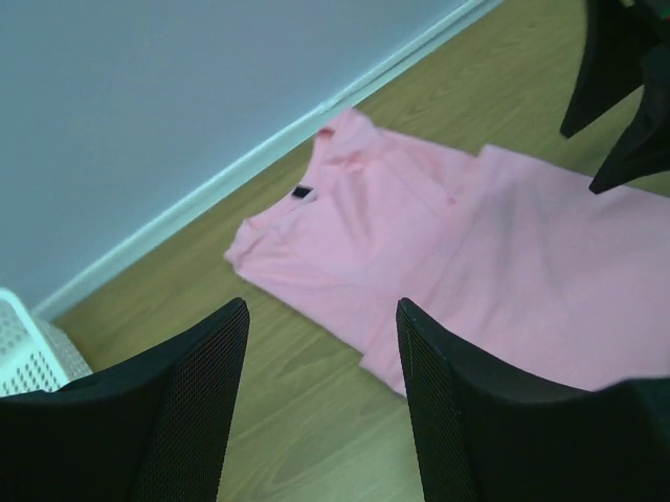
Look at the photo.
How far away from the viewer does the point at (608, 75) sit (mm)? Number only.
Answer:
274
What margin of depth does the point at (250, 333) have over the point at (554, 339) (mm)? Number only.
Answer:
90
Does the gap between the lens and the point at (586, 297) exceed 480mm? Return a boolean.
Answer:
false
